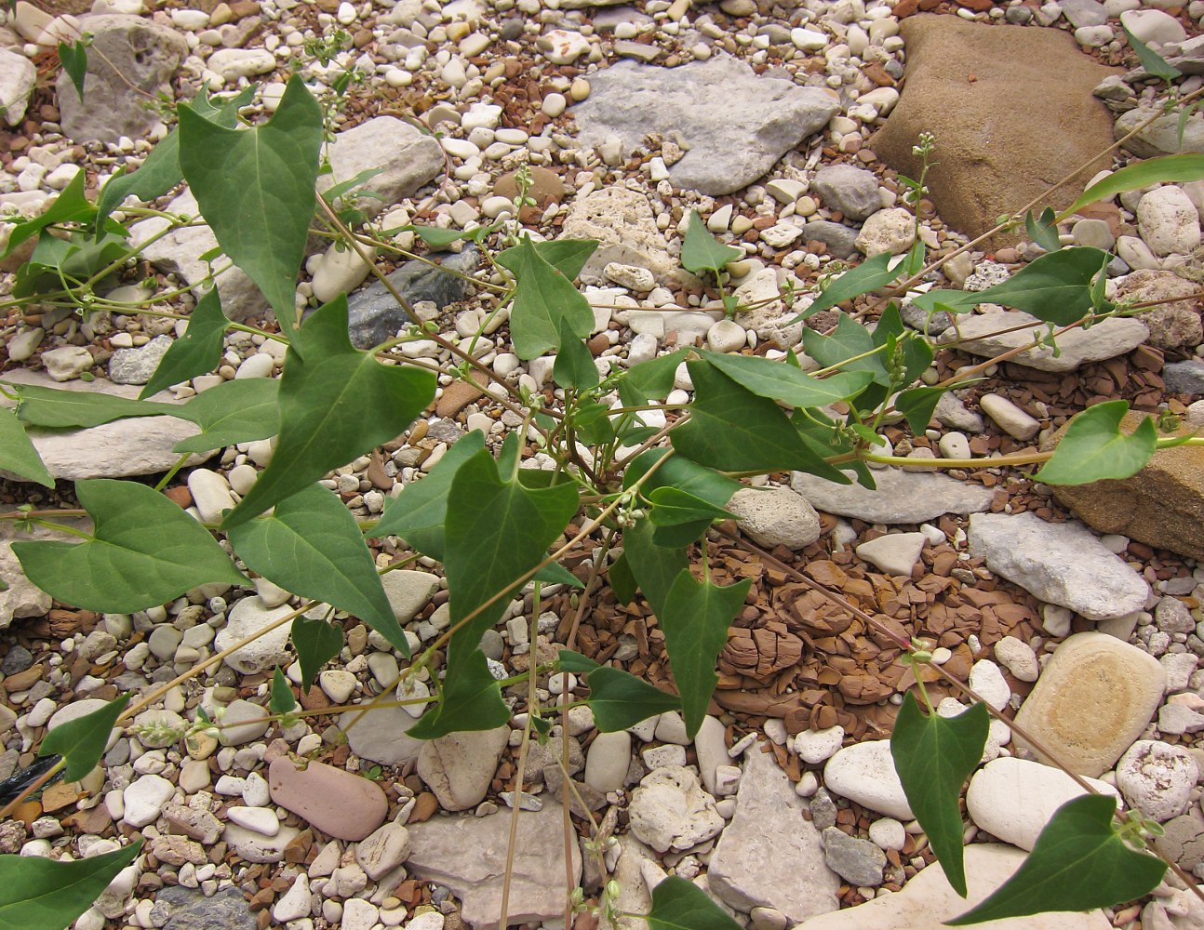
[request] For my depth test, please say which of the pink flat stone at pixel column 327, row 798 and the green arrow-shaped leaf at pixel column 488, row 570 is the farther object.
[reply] The pink flat stone is further.
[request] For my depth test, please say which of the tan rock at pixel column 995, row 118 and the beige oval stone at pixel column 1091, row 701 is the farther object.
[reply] The tan rock is further.
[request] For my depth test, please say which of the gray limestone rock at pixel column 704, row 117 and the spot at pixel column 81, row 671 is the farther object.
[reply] The gray limestone rock at pixel column 704, row 117 is further.
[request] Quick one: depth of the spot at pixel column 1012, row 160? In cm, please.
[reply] Approximately 44.9 cm.
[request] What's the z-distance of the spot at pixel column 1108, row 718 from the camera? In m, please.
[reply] 0.332 m from the camera.
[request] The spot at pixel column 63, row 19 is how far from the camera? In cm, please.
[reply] Looks like 54.3 cm.
